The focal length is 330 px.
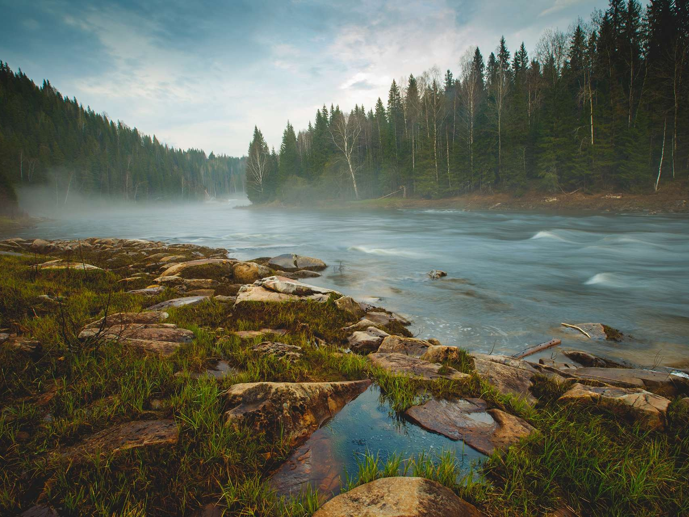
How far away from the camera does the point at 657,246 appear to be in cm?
1479

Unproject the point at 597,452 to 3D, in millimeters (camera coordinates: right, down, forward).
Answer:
(1784, 1365, 2208)

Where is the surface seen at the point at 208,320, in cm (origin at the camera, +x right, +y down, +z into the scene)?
(-197, 91, 484)

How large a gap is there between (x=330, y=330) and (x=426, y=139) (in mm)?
46429

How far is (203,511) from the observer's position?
1791 millimetres

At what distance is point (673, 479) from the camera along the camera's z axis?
201cm

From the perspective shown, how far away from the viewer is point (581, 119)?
105ft

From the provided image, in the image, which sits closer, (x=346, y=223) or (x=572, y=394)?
(x=572, y=394)

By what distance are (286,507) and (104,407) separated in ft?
5.36

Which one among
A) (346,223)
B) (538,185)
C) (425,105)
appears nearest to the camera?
(346,223)

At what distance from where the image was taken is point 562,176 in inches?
1333

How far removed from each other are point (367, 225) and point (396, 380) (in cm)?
2428

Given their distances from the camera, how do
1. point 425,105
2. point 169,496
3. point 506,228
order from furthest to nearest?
point 425,105
point 506,228
point 169,496

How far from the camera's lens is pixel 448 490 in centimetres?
184

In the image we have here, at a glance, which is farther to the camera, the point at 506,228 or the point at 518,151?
the point at 518,151

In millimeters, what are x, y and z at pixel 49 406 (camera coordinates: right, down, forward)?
(-2136, 1072, 2464)

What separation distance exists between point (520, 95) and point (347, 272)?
3871 cm

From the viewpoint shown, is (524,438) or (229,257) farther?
(229,257)

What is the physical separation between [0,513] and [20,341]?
7.04 ft

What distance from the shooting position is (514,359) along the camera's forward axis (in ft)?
13.8

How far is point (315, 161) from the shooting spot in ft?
199

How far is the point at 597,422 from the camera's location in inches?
100

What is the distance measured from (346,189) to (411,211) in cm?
1879
